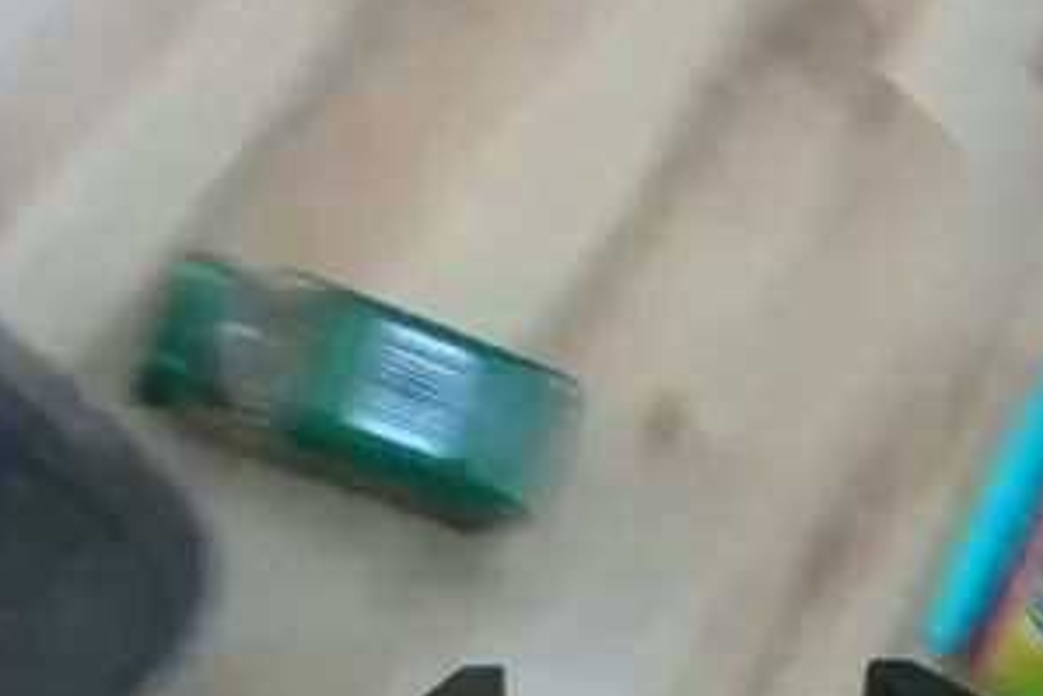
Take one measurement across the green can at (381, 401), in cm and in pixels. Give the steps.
Real size: about 10.3 cm
Edges: (152, 318), (550, 463)
Size in pixels = sqrt((550 - 152)^2 + (463 - 318)^2) = 424 px
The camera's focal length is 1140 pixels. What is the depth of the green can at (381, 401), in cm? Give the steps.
Distance from the camera = focal length * real size / size in pixels = 1140 * 10.3 / 424 = 27.7 cm
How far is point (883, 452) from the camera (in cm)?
37.1
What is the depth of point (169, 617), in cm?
29.8
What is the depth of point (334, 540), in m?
0.315
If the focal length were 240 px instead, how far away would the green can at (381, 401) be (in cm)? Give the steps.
Distance from the camera = focal length * real size / size in pixels = 240 * 10.3 / 424 = 5.8 cm
